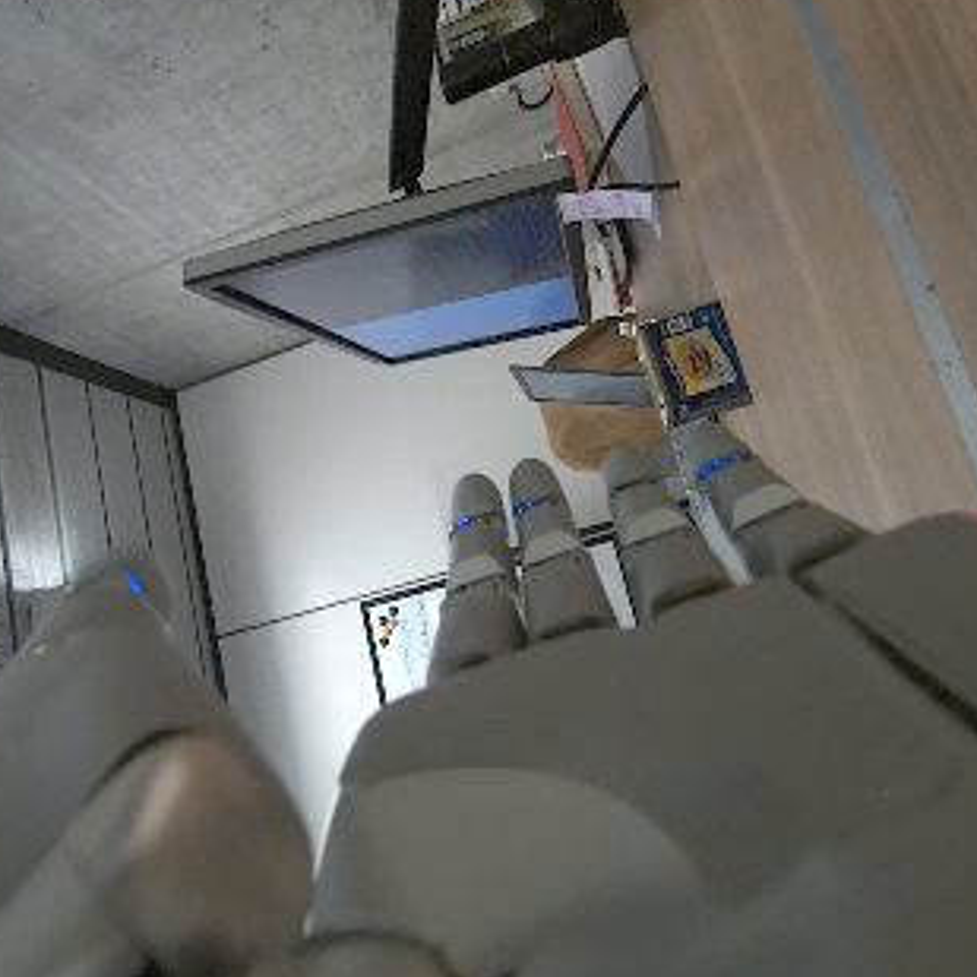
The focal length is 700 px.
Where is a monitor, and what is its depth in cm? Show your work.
Position in the image: (441, 273)
Edges: (265, 317), (581, 238)
Span in pixels = sqrt((581 - 265)^2 + (317 - 238)^2) = 326 px
Physical span ≈ 35.0 cm
Depth = focal length * physical span / span in pixels = 700 * 35.0 / 326 = 75.2 cm
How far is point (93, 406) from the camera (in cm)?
215.5
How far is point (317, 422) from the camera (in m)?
2.45
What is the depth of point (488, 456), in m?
2.29
